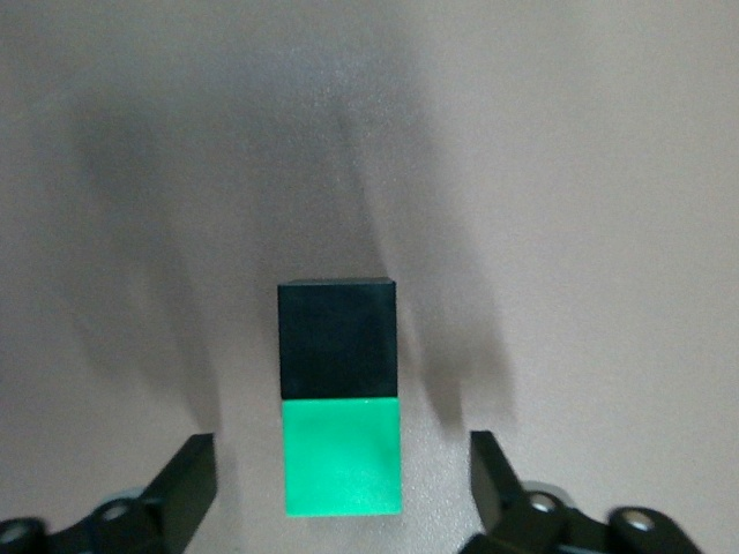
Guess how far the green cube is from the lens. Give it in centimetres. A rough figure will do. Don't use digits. thirteen centimetres
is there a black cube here yes
